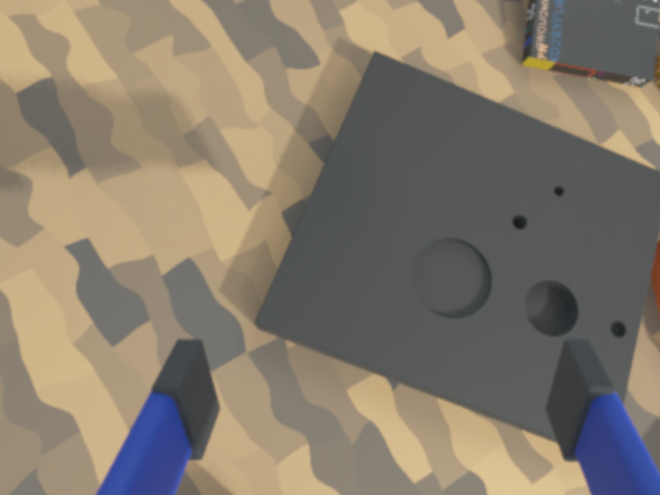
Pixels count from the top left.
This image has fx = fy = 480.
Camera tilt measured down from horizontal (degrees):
72
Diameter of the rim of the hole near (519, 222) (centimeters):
0.8
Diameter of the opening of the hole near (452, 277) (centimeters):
3.8
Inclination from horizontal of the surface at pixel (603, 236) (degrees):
0
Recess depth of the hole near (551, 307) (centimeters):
1.1
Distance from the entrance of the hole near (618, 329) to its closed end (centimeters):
0.5
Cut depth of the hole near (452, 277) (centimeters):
0.4
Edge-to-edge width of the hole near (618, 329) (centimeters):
0.8
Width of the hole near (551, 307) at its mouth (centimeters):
2.7
